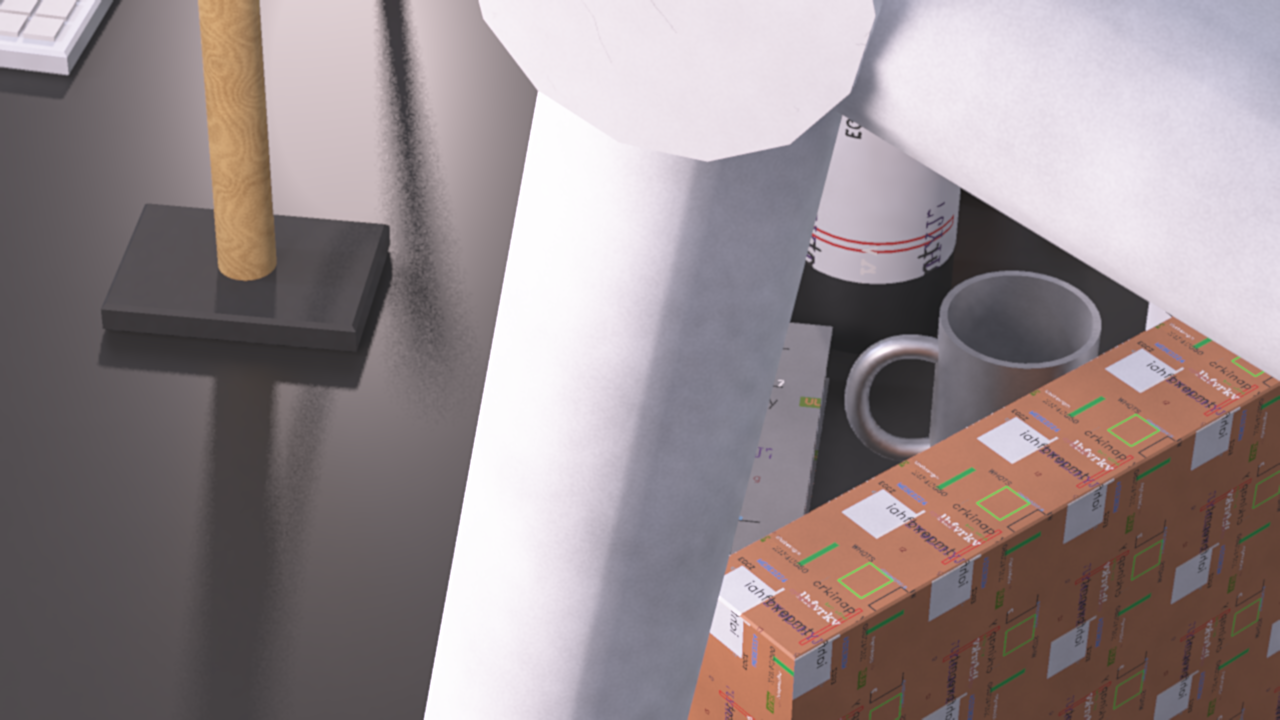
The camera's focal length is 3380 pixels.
If you stretched a string from the spot at pixel (422, 679) straight to the spot at pixel (516, 182), how long would it be in m? Leave out the unit. Answer: 0.35
How far back from the lens is the spot at pixel (1025, 117) in m? Leave out the unit. Answer: 0.69
Compute the depth of the spot at pixel (516, 182) in camera coordinates. Answer in m. Leave out the unit. Answer: 1.62
